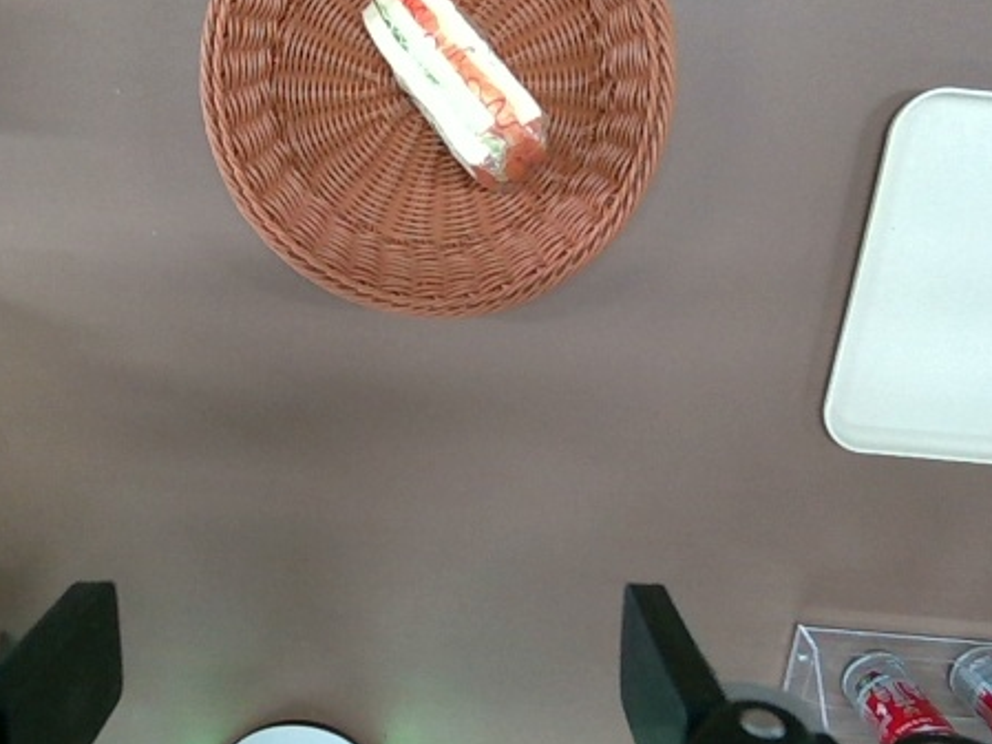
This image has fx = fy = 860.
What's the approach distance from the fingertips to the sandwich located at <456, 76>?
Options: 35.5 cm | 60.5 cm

35.5 cm

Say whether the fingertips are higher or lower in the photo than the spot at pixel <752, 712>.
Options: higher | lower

higher

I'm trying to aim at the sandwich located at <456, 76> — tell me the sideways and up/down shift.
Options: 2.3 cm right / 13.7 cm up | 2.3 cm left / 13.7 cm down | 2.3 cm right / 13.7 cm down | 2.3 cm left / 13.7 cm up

2.3 cm right / 13.7 cm up

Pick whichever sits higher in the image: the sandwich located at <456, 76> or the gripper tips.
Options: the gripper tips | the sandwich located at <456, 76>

the sandwich located at <456, 76>

